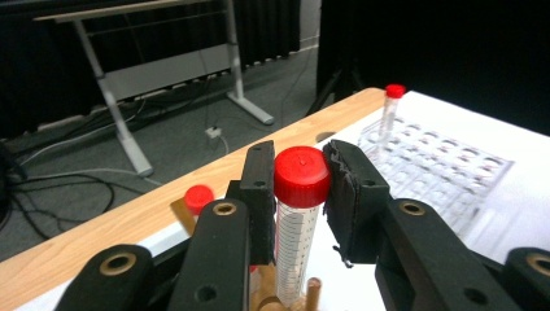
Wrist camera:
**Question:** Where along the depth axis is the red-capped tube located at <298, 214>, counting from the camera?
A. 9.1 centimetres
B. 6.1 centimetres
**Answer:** A

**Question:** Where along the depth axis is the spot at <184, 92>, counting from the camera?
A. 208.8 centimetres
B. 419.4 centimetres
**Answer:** A

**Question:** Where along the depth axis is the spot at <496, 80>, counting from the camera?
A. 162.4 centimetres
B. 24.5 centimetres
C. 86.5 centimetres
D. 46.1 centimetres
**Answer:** C

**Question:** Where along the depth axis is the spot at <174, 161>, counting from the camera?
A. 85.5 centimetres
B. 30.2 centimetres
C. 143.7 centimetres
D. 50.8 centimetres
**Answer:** C

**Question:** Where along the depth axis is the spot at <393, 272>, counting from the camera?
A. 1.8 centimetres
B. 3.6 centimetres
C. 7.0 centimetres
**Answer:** C

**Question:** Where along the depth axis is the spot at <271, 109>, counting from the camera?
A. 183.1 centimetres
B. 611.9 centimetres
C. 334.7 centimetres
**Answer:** A

